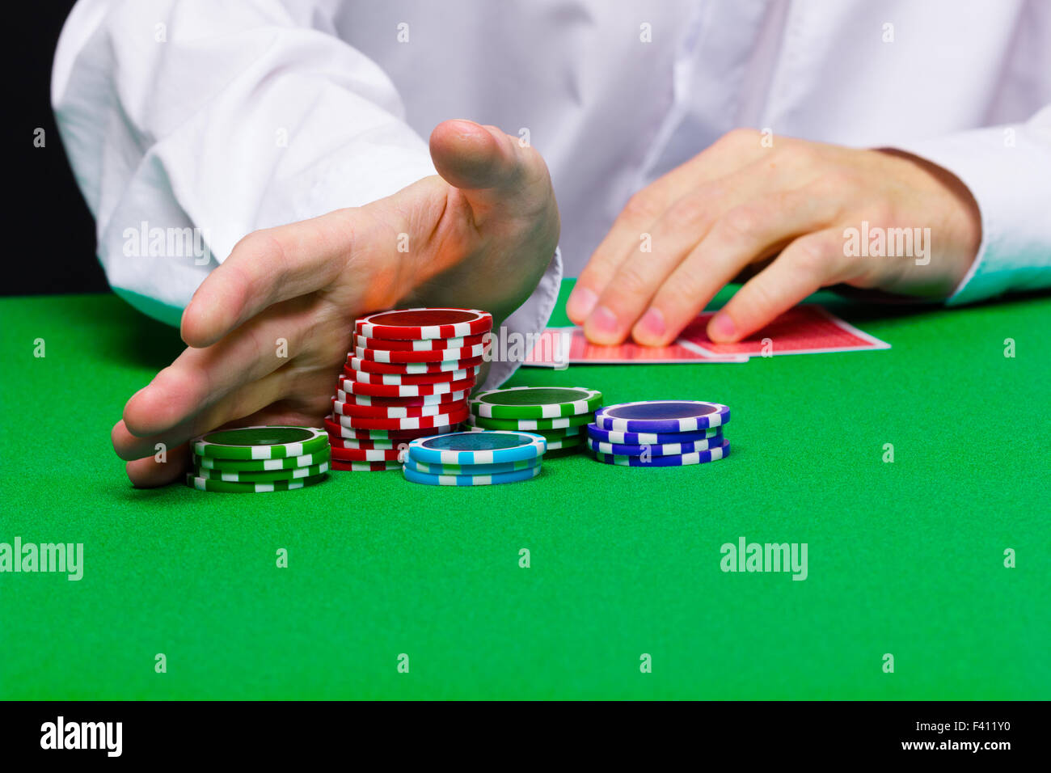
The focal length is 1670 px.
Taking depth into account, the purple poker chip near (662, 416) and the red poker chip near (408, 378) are 8cm apart.
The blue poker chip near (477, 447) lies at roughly 49cm from the camera.
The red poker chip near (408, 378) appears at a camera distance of 50cm.
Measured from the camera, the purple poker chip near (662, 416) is 52cm away.
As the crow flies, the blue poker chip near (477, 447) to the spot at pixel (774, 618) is 13cm.
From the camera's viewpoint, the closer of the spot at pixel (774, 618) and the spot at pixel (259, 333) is the spot at pixel (774, 618).
